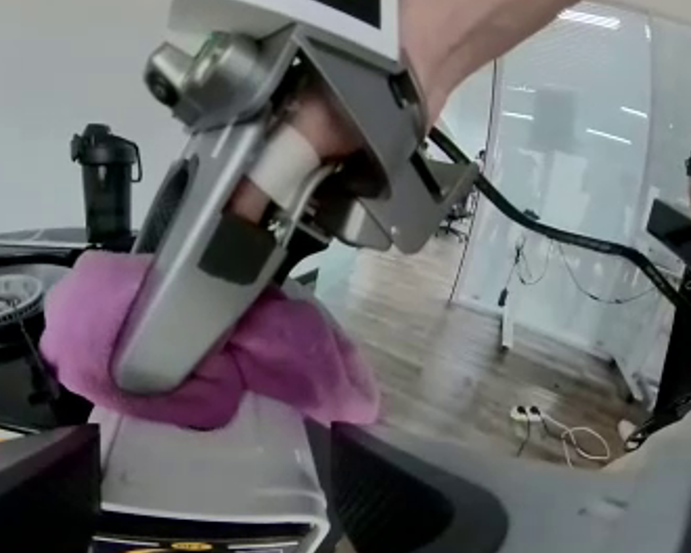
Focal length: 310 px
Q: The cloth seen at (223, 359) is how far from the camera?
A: Looks like 12.5 cm.
